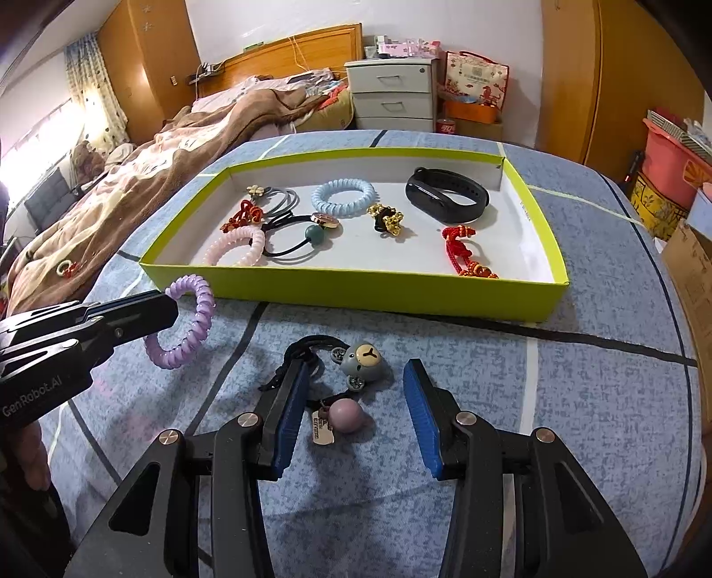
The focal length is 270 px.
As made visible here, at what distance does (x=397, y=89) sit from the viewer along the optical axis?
3.154ft

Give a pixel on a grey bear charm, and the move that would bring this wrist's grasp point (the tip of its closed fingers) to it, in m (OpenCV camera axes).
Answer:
[362,360], offset (0.002, -0.009, -0.011)

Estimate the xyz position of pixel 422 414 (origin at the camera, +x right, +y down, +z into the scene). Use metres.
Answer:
(0.023, 0.039, 0.085)

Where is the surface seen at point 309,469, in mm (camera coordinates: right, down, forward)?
(-20, 74, 101)

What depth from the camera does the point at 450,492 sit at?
0.087 meters

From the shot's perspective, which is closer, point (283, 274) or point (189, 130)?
point (283, 274)

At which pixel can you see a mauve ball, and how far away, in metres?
(345, 415), 0.106 metres

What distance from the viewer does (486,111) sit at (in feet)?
3.521

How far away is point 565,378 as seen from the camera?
0.105 m

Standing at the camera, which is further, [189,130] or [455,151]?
[189,130]

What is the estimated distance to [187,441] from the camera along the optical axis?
0.067 metres

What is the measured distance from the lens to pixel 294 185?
251 millimetres

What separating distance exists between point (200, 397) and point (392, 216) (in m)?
0.162

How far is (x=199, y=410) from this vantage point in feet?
0.400

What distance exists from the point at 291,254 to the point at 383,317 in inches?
3.23

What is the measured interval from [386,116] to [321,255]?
1.267 meters

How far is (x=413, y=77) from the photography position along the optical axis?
2.913 feet

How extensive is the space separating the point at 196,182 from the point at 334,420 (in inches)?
14.79

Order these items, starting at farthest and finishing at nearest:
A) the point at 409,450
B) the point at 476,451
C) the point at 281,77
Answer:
the point at 281,77 > the point at 409,450 > the point at 476,451
